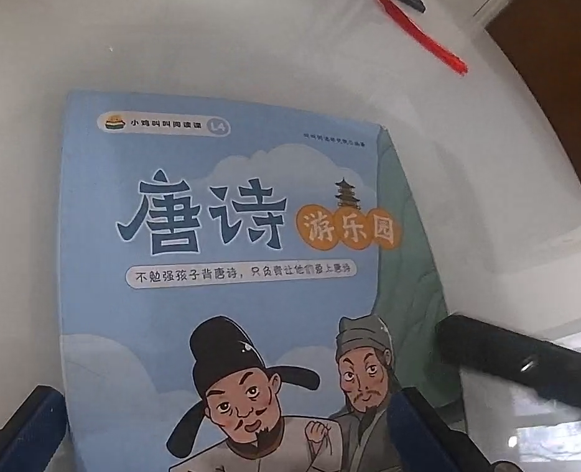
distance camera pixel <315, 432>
0.120m

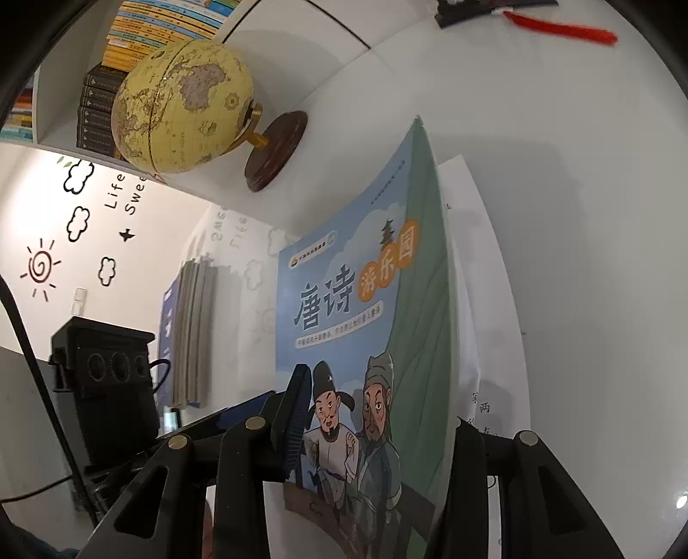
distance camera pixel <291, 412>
0.087m

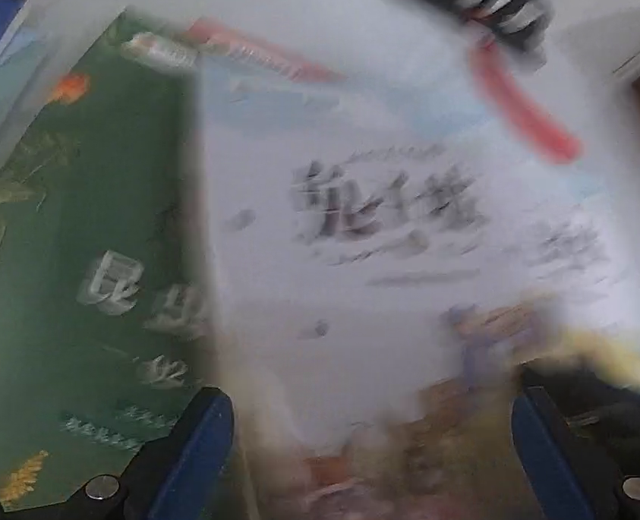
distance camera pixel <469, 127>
0.268m

